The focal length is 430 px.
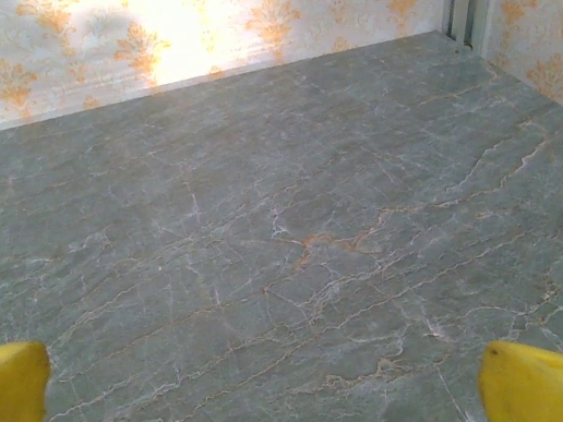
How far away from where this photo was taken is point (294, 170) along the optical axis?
0.298 metres

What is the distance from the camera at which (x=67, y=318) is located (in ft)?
0.738

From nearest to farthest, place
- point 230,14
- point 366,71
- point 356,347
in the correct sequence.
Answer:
point 356,347 < point 366,71 < point 230,14

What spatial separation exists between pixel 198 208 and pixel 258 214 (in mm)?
43

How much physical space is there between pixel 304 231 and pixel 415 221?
0.206ft

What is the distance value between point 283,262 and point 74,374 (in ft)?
0.384

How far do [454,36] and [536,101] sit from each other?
0.583 ft

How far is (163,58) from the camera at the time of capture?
44.6cm

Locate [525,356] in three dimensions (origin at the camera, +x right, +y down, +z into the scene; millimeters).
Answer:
(47, 28, 84)

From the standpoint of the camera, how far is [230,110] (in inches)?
15.06

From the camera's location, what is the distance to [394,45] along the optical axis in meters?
0.442

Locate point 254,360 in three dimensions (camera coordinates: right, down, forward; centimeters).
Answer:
(-1.2, 6.7, 19.3)

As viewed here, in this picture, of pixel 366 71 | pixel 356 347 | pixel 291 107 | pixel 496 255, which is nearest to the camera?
pixel 356 347

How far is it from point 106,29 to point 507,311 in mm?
422

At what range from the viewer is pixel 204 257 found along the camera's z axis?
0.808 feet

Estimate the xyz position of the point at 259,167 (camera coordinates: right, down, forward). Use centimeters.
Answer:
(-1.7, -3.2, 30.8)

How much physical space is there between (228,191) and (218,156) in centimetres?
4.8

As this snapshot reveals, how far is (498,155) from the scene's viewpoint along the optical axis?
281mm

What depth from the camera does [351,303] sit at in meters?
0.210

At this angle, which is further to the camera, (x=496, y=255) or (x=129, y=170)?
(x=129, y=170)

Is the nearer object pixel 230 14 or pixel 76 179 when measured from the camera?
pixel 76 179

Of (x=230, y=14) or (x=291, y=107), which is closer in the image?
(x=291, y=107)

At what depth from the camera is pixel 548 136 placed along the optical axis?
289 millimetres
